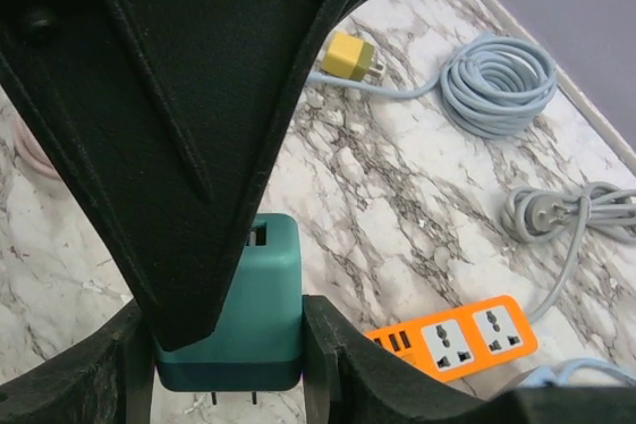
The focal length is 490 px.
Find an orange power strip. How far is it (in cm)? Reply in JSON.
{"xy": [456, 341], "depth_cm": 36.3}
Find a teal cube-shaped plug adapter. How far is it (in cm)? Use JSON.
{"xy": [245, 358], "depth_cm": 12.5}
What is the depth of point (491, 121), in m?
0.492
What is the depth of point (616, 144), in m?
0.578
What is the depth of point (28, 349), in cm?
31.9
